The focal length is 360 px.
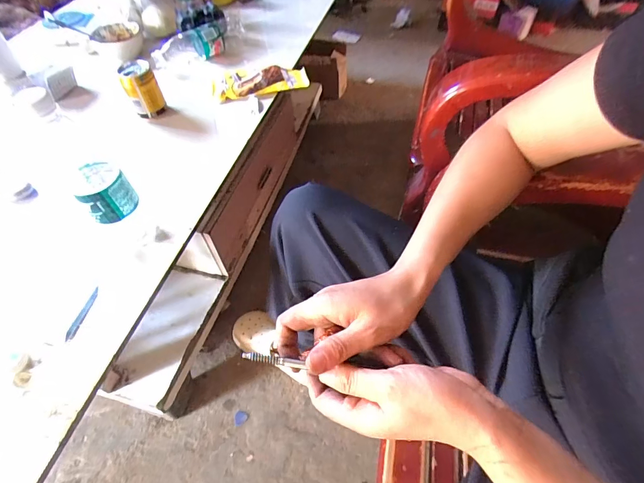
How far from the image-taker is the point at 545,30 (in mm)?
1773

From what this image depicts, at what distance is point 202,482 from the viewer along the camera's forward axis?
721 mm

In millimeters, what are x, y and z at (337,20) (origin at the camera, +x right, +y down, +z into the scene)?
(80, -1139, 1844)

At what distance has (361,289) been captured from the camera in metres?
0.301

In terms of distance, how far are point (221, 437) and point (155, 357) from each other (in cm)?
22.2

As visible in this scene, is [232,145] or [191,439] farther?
[191,439]

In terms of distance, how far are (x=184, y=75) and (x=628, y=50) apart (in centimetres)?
82.4

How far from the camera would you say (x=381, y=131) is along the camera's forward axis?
1.401 meters

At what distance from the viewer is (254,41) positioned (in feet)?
3.006

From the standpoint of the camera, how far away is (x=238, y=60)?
33.63 inches

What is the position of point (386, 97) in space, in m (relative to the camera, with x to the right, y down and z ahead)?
(0.277, -0.616, 1.530)

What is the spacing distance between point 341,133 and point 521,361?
112.8cm

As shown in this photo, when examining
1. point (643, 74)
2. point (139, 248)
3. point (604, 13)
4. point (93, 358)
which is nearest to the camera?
point (643, 74)

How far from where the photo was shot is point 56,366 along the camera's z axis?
1.379 feet

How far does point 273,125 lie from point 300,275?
0.805 metres

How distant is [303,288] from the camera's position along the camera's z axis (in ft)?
1.721

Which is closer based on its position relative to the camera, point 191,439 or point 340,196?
point 340,196

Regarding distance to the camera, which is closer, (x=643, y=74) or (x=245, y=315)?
(x=643, y=74)

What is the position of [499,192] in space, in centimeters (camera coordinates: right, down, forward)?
(18.0, -5.0, 36.3)

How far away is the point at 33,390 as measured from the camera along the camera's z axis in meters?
0.407

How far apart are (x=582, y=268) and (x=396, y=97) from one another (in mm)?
1281

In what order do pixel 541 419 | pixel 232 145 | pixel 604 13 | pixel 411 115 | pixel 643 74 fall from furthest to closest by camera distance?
pixel 604 13, pixel 411 115, pixel 232 145, pixel 541 419, pixel 643 74

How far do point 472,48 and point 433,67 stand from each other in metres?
0.156
